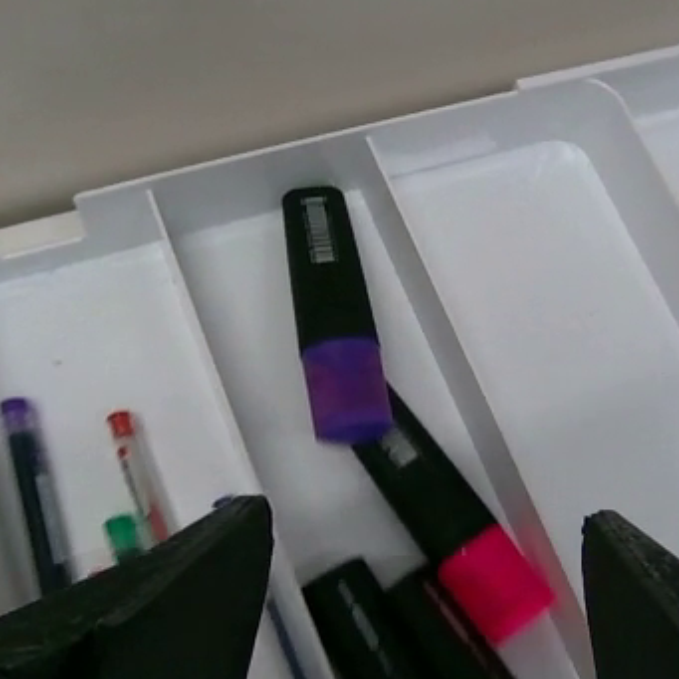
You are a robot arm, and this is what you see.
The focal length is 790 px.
Query: Distance of the purple-capped highlighter from the lens?
a: 0.261m b: 0.508m
Result: a: 0.261m
Query: Does the width of the purple-capped highlighter exceed 0.012m?
a: Yes b: No
Result: a: Yes
